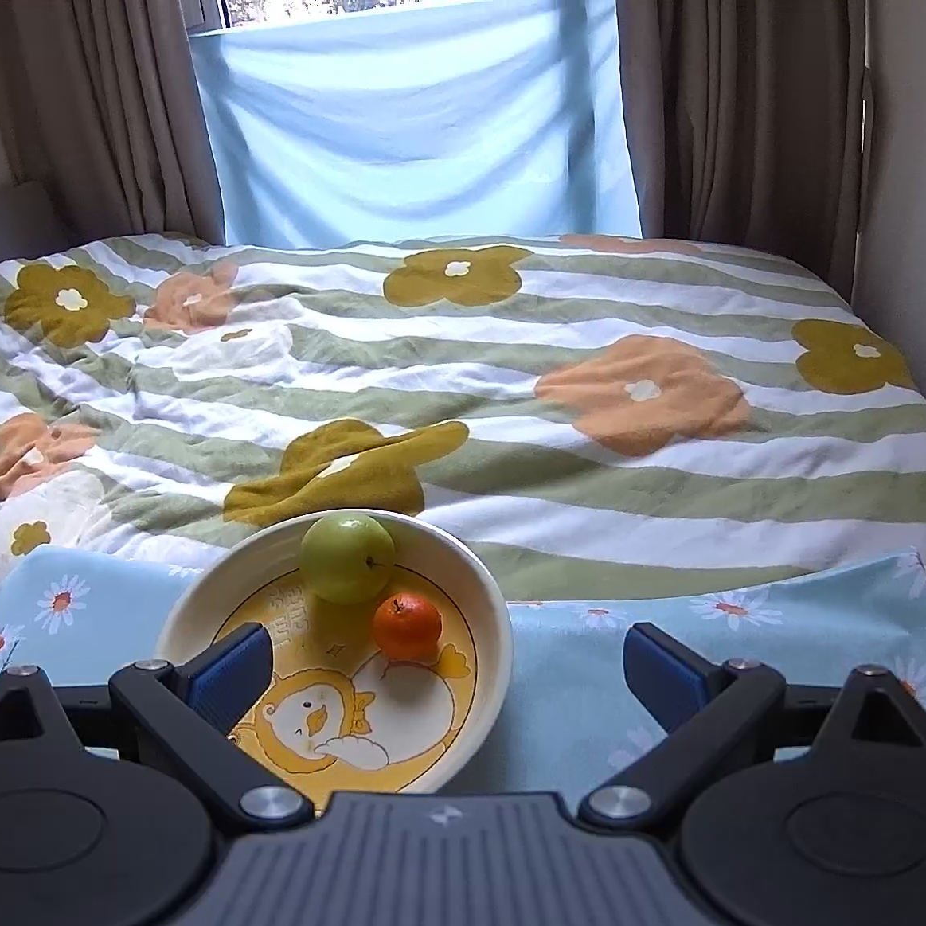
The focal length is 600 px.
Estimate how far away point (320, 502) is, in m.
0.682
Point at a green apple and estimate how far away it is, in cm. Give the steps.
Location: (349, 551)
Edge pixels: (298, 558), (394, 558)
Apparent span = 394 - 298 = 96 px
Actual span ~ 5.6 cm
Distance = focal length * actual span / apparent span = 600 * 5.6 / 96 = 35.0 cm
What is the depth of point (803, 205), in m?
1.069
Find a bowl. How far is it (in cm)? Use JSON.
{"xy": [345, 716], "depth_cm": 30.1}
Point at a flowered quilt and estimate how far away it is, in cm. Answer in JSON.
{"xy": [619, 418], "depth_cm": 72.9}
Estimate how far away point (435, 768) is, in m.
0.256
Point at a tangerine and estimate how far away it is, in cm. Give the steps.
Location: (406, 623)
Edge pixels: (372, 626), (441, 626)
Apparent span = 441 - 372 = 69 px
Actual span ~ 3.7 cm
Distance = focal length * actual span / apparent span = 600 * 3.7 / 69 = 32.2 cm
